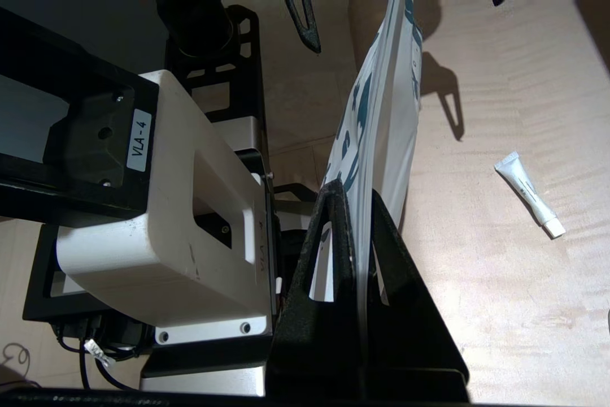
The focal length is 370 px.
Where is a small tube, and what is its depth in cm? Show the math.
Location: (509, 167)
Edges: (504, 158), (557, 237)
Span in pixels = sqrt((557 - 504)^2 + (237 - 158)^2) = 95 px
Actual span: about 7.2 cm
Distance from the camera = focal length * actual span / span in pixels = 370 * 7.2 / 95 = 28.0 cm
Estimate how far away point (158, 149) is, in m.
0.22
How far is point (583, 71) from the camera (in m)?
0.32
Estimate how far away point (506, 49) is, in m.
0.34
